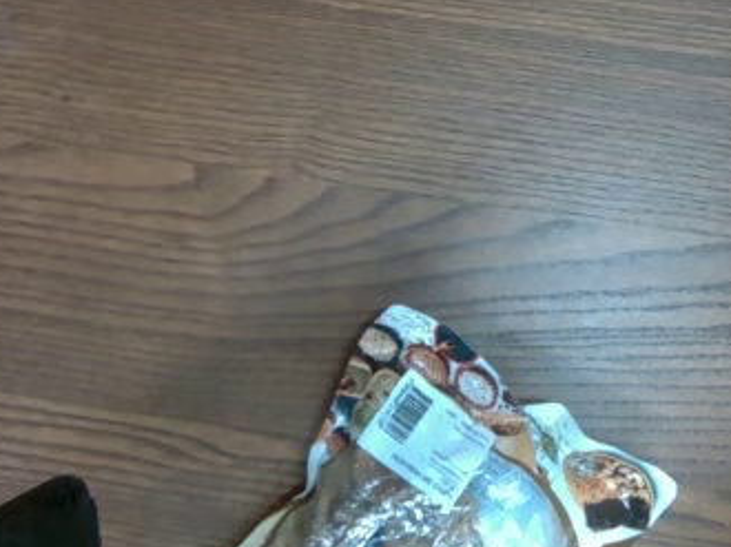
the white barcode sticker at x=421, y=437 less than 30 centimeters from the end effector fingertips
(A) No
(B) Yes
(B)
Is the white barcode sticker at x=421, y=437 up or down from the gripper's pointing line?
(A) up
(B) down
(B)
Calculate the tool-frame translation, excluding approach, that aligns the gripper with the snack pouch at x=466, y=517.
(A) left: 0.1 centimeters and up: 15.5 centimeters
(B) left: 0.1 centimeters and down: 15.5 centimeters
(B)
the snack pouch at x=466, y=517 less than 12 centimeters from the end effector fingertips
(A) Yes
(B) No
(B)
